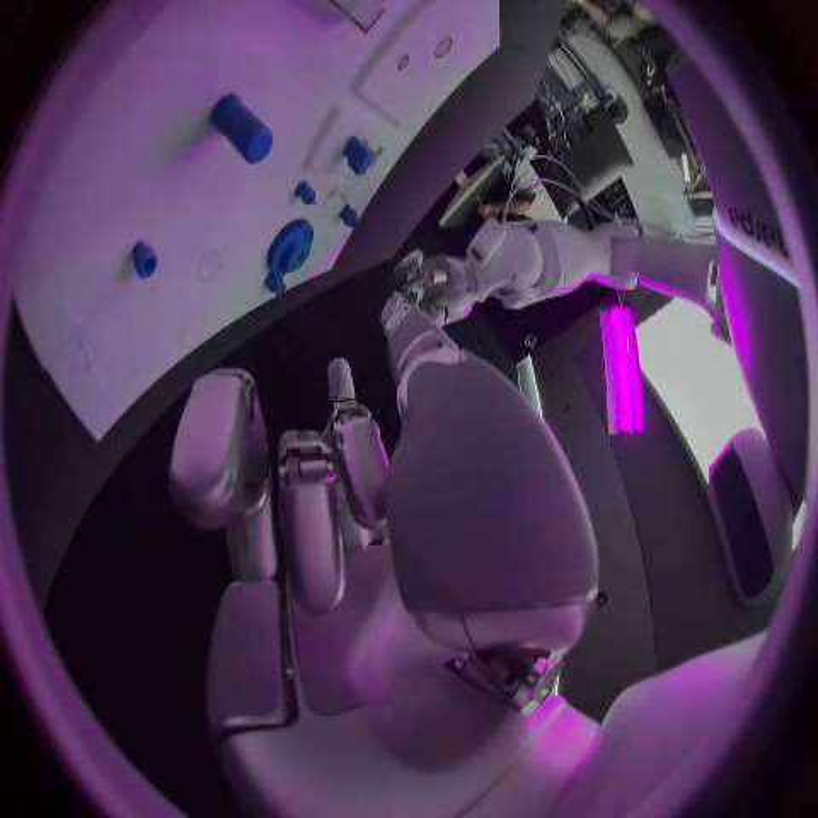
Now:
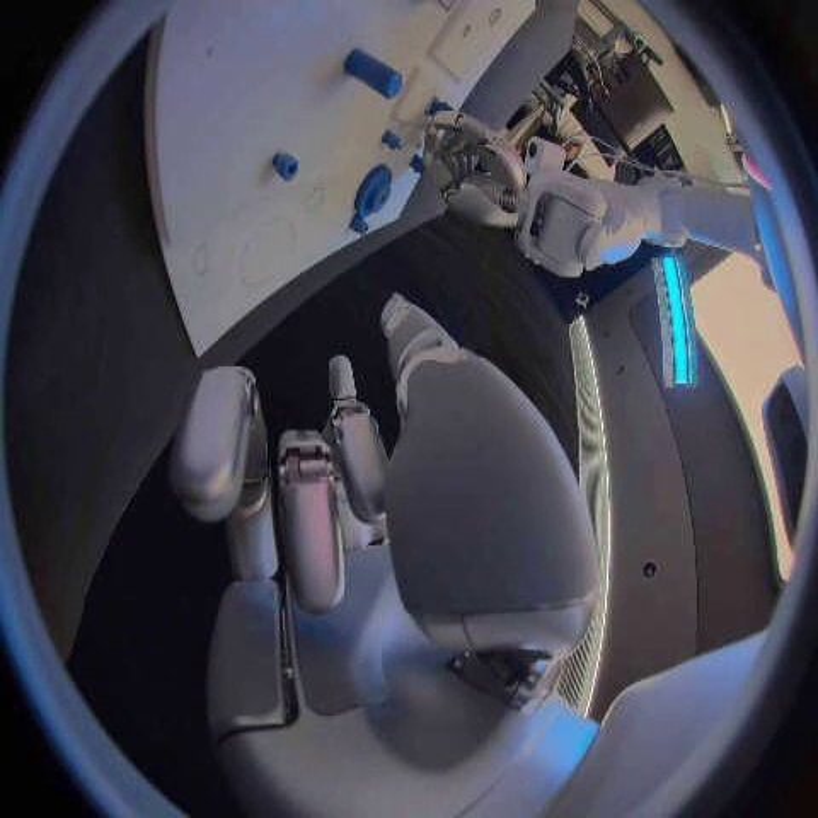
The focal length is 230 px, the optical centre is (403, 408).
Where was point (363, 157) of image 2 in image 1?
[270, 215]
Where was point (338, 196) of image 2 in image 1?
[241, 260]
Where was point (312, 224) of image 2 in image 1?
[212, 293]
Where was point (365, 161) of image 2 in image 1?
[274, 218]
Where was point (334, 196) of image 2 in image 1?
[236, 261]
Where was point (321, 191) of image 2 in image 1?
[216, 259]
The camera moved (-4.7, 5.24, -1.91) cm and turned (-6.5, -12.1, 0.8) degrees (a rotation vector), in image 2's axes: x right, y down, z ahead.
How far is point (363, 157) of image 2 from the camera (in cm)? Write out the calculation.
Same point in image 1: (270, 215)
Lens distortion: too large to triangulate
Depth by eye: about 18.3 cm
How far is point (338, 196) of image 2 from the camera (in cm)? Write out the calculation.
Same point in image 1: (241, 260)
Lens distortion: too large to triangulate
Depth by eye: about 20.2 cm
